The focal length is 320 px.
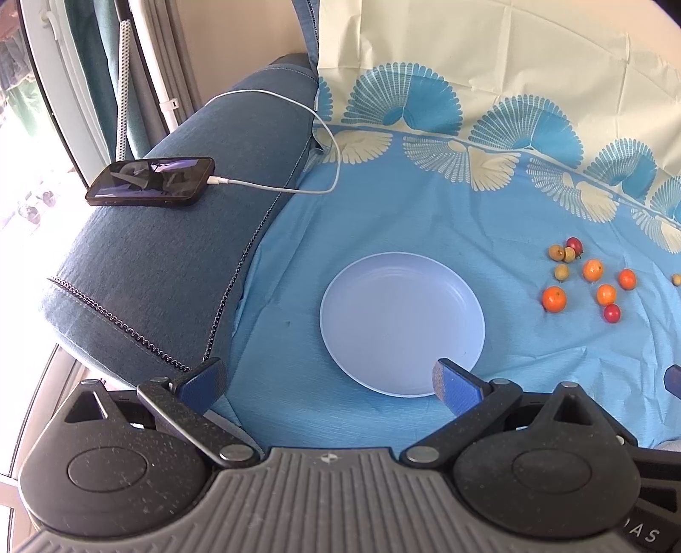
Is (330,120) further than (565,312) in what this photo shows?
Yes

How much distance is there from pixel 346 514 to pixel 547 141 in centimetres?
74.2

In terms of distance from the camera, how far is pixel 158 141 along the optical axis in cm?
72.2

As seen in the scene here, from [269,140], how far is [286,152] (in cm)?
4.9

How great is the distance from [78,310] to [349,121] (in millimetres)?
592

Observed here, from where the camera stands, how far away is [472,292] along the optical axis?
36.4cm

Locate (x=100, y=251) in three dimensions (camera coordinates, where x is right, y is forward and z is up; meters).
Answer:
(-0.223, 0.244, 0.032)

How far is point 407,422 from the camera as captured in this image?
291mm

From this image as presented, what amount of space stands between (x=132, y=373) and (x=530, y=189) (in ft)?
2.273

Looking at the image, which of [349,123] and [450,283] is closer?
[450,283]

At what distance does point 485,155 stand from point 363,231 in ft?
1.149

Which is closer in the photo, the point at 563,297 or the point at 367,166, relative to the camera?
the point at 563,297

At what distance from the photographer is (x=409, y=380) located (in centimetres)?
32.1

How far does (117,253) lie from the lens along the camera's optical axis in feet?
0.814

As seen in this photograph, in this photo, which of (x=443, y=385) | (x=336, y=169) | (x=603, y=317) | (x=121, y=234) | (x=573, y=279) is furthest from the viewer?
(x=336, y=169)

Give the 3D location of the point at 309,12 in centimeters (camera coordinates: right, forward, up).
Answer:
(-4.9, 49.2, 58.6)

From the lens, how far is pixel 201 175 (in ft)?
0.991

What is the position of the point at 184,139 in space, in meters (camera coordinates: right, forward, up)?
(-0.199, 0.362, 0.195)

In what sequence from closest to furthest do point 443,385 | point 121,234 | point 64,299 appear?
1. point 443,385
2. point 64,299
3. point 121,234

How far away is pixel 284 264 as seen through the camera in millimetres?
431

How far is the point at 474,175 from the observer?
0.536 m

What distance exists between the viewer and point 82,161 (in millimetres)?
715

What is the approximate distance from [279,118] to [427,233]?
0.301 meters
